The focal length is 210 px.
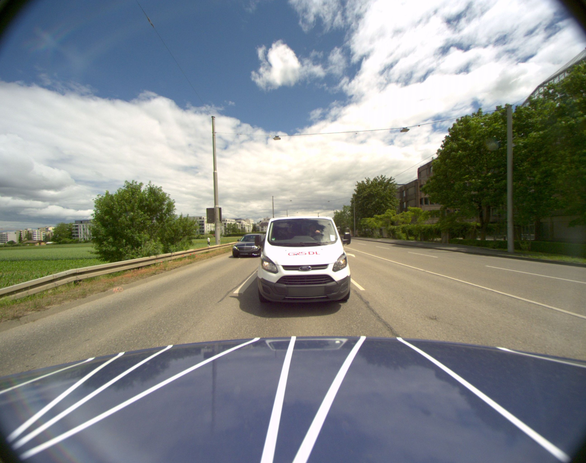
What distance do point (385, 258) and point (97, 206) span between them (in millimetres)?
13857

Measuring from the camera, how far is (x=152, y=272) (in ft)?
25.9

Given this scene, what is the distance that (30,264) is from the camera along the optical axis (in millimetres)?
22360

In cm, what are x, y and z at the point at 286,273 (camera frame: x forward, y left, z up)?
(367, 13, -70)

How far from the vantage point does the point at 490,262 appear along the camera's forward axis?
1041cm

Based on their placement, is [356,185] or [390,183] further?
[356,185]

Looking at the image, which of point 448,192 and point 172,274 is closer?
point 172,274

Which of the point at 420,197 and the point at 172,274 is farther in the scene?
the point at 420,197

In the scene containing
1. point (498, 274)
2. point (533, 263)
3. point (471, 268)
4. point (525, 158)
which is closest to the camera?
point (498, 274)

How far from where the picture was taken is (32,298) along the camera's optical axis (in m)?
4.55

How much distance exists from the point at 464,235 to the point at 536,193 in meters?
11.6

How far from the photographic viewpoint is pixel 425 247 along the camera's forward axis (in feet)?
60.0

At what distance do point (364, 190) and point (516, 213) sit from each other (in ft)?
115

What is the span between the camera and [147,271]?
7.72 metres

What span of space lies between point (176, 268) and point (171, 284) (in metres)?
2.08

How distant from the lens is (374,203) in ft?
148

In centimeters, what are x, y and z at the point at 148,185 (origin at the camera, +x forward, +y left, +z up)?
(827, 585, 194)

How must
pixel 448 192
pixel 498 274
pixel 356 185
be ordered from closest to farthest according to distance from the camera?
1. pixel 498 274
2. pixel 448 192
3. pixel 356 185

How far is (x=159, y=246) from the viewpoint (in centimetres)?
877

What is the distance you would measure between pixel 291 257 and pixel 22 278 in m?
21.2

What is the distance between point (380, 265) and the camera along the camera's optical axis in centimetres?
986

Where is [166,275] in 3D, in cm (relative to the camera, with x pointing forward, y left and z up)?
(776, 482, -158)

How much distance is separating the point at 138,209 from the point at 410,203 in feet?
183
